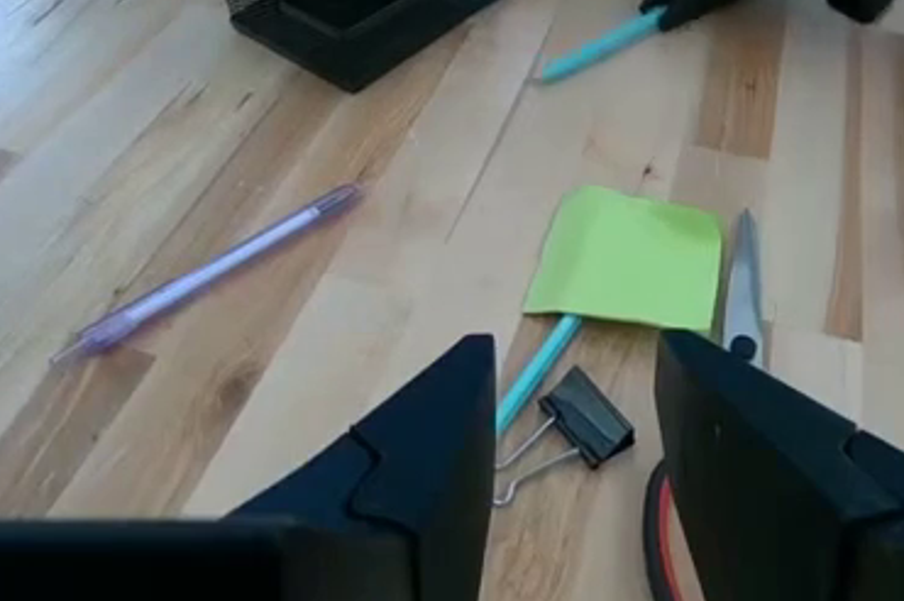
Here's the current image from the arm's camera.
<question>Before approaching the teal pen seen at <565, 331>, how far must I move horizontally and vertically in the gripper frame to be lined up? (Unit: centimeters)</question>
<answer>Right: 1.1 cm / down: 8.9 cm</answer>
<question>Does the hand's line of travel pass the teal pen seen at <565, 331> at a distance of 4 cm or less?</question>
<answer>No</answer>
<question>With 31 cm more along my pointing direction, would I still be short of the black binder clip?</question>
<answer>No</answer>
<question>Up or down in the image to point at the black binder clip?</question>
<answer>Down</answer>
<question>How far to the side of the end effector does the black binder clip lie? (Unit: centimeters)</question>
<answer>Right: 1.7 cm</answer>
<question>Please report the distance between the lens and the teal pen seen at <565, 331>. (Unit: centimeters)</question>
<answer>Approx. 31.6 cm</answer>
